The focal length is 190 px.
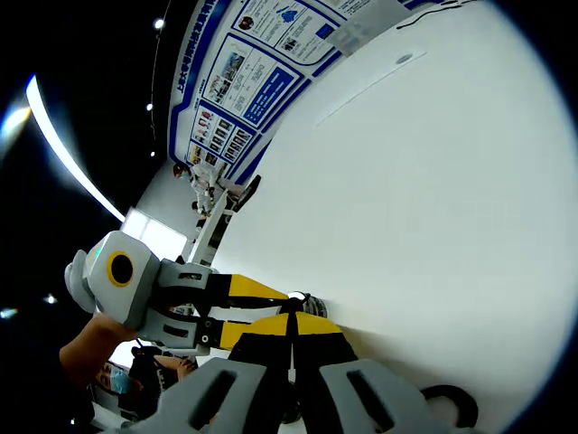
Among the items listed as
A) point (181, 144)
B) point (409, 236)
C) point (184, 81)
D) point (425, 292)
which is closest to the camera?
point (425, 292)

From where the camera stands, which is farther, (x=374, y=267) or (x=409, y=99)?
(x=409, y=99)

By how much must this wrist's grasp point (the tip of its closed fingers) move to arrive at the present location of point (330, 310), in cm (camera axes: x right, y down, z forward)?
(2.4, 0.1, 0.1)

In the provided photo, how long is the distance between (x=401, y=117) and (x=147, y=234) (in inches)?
173.62

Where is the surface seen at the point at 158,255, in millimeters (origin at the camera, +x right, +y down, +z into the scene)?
(-2789, 664, 3228)

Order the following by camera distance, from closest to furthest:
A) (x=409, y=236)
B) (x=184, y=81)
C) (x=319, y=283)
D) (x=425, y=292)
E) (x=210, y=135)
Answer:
1. (x=425, y=292)
2. (x=409, y=236)
3. (x=319, y=283)
4. (x=184, y=81)
5. (x=210, y=135)

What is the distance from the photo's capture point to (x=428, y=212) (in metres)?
0.10

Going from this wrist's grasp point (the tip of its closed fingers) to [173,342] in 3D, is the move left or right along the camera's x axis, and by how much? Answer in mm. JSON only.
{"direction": "left", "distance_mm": 96}

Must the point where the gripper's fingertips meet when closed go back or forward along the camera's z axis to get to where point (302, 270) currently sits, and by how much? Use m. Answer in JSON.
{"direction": "forward", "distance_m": 0.056}

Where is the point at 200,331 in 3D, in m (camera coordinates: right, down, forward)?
(-0.069, 0.080, 0.114)

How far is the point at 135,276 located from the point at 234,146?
3281 mm

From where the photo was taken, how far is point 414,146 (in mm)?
128

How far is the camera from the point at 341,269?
5.50 inches

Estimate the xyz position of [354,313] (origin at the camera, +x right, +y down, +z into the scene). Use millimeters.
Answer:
(40, 58, 110)

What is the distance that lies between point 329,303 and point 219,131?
10.673 feet

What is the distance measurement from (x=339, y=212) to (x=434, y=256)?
4.12 inches

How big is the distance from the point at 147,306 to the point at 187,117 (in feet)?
11.30

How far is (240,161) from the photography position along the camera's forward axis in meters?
3.29

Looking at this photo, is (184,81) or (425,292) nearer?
(425,292)

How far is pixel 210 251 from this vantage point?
286.1 centimetres

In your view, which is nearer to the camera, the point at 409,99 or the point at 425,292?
the point at 425,292

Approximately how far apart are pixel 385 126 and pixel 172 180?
4.62 m

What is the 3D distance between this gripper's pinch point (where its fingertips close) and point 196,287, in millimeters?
87

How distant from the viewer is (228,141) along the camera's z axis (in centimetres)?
288.4

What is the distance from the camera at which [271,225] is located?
31.0cm

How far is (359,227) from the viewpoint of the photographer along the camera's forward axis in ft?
0.48

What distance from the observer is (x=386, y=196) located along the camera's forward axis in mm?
135
